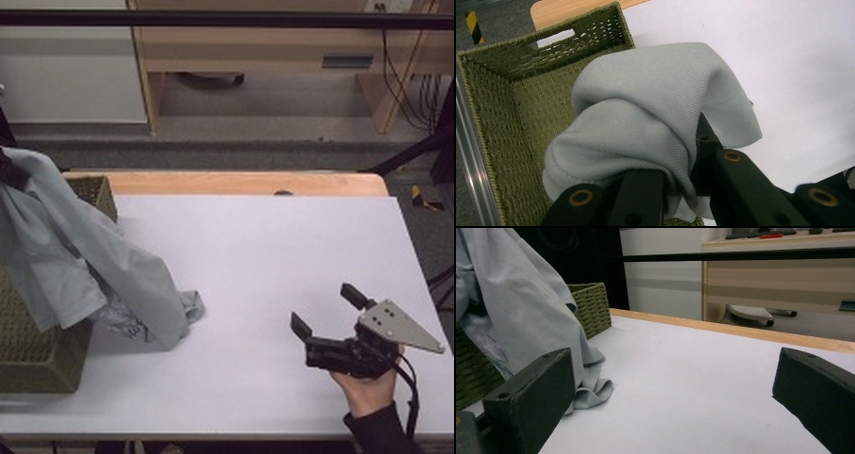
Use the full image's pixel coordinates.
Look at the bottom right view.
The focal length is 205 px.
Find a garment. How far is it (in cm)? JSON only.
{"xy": [516, 308], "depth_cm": 26.3}
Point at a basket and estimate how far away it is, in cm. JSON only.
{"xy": [593, 308], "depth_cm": 50.2}
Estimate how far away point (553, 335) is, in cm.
29.1
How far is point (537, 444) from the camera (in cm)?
6.5
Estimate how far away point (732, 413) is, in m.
0.265
